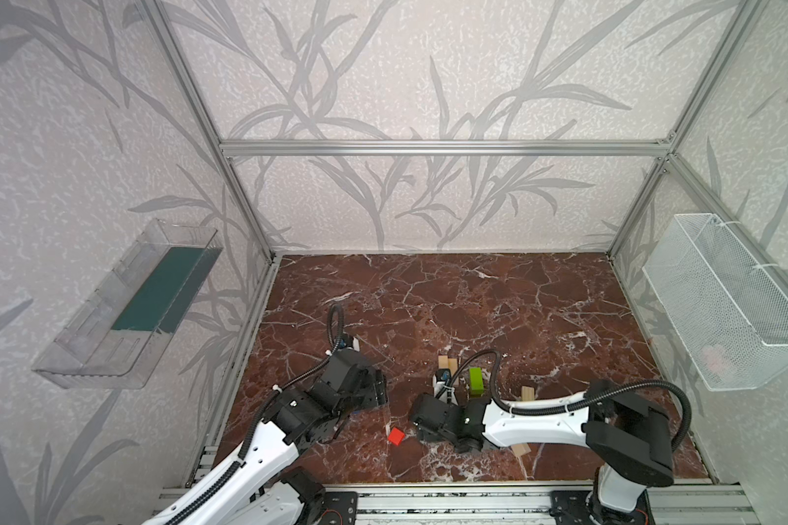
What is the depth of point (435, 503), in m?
0.77
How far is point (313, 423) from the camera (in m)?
0.52
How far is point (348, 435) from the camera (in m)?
0.86
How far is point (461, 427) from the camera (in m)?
0.62
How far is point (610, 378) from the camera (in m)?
0.96
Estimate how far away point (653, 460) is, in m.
0.44
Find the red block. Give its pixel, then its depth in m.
(396, 435), 0.849 m
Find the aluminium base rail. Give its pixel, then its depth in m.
(459, 511), 0.766 m
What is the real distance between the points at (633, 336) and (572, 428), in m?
0.69
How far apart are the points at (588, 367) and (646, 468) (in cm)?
54.9
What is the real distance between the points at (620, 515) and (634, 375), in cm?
41.6
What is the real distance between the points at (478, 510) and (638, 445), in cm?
45.0
